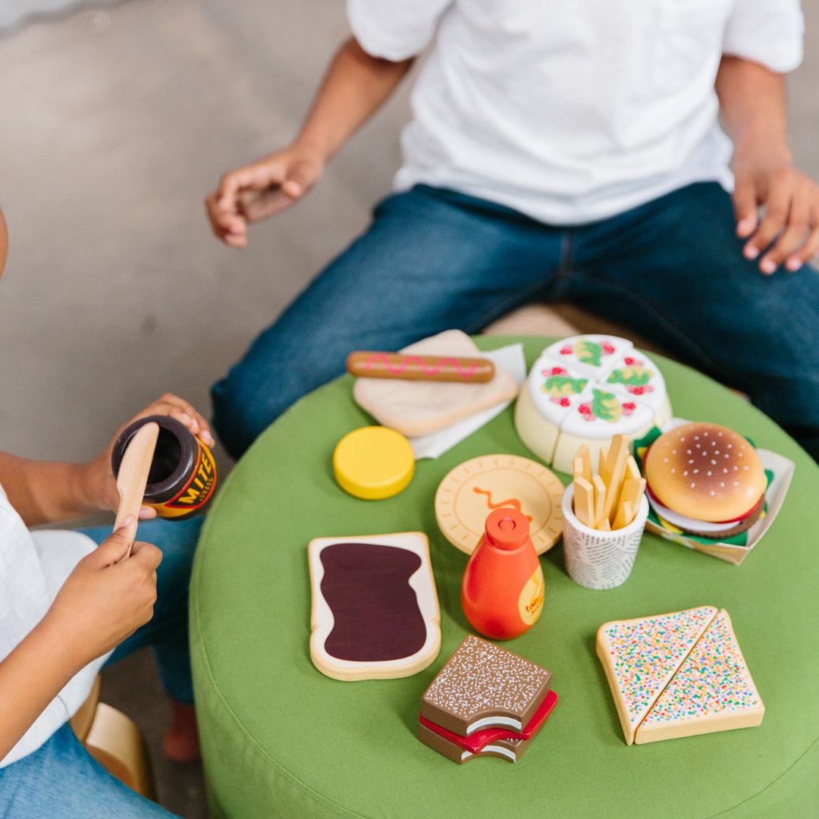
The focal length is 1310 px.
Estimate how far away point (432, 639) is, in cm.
90.1
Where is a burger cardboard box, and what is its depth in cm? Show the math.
Position in the image: (754, 534)
Edges: (641, 467), (778, 511)
Size in the image = √((778 - 641)² + (511 - 467)²) = 144 px
Real size ≈ 10.7 cm
Depth = focal length · real size / size in the image = 1310 · 10.7 / 144 = 97.3 cm
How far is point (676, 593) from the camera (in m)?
0.940
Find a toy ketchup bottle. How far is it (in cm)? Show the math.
Position in the image: (503, 578)
Edges: (499, 638), (509, 509)
Size in the image = √((509 - 499)² + (638 - 509)²) = 129 px
Real size ≈ 8.7 cm
Depth = focal length · real size / size in the image = 1310 · 8.7 / 129 = 88.3 cm
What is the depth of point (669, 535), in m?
0.960
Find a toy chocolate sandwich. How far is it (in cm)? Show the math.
Position in the image: (374, 605)
Edges: (370, 535), (375, 677)
Size in the image = √((375 - 370)² + (677 - 535)²) = 142 px
Real size ≈ 10.1 cm
Depth = focal length · real size / size in the image = 1310 · 10.1 / 142 = 93.2 cm
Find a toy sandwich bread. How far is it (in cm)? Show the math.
Position in the image: (677, 675)
Edges: (597, 652), (760, 699)
Size in the image = √((760 - 597)² + (699 - 652)²) = 170 px
Real size ≈ 11.4 cm
Depth = focal length · real size / size in the image = 1310 · 11.4 / 170 = 87.8 cm
